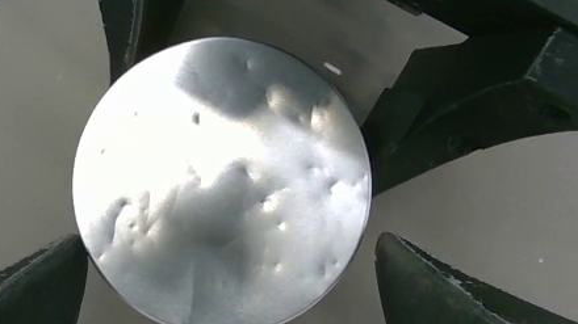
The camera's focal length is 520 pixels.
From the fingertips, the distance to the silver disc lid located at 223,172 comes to 0.025 m.
